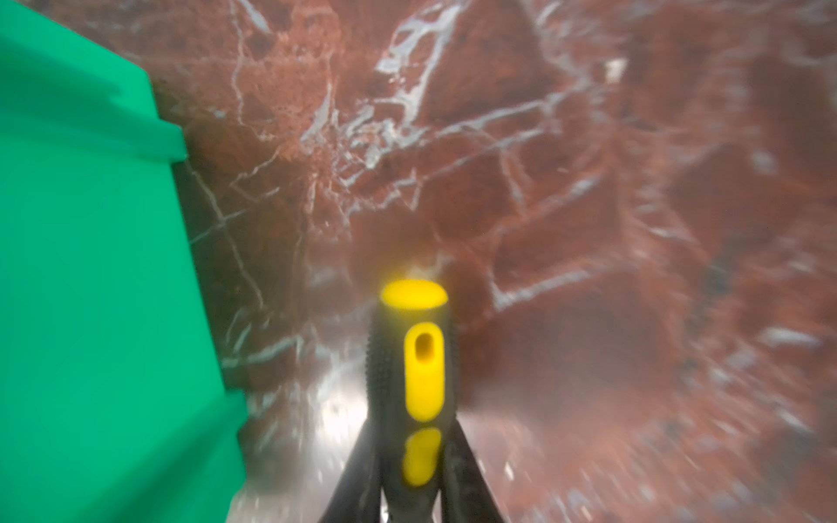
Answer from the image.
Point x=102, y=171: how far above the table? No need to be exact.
29 mm
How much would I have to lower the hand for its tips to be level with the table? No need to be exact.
15 mm
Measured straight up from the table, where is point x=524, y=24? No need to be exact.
0 mm
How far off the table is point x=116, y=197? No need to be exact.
26 mm
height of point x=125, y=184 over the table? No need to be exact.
23 mm
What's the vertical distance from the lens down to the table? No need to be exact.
101 mm
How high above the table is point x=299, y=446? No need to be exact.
0 mm
